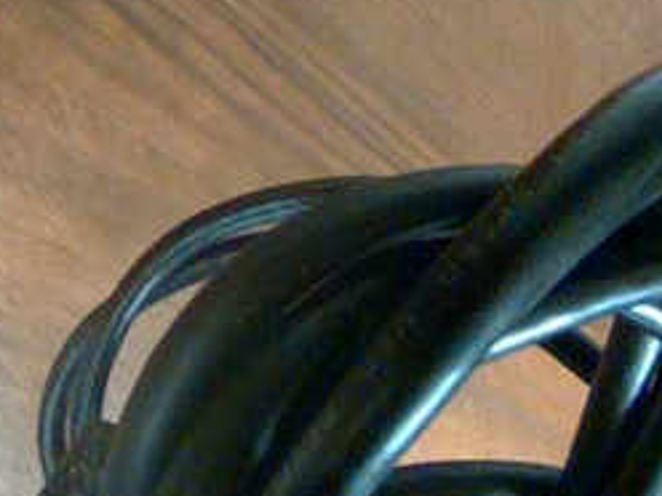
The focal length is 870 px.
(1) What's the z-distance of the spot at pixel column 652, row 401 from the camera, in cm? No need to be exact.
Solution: 11 cm
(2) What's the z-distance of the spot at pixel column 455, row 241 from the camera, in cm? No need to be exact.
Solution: 8 cm
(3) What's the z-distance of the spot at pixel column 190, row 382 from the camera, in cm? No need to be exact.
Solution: 7 cm
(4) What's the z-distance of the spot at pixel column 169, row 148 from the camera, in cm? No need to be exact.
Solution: 28 cm
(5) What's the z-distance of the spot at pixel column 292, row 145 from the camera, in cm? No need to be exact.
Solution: 32 cm
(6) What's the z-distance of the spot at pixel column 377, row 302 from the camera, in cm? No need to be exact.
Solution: 8 cm
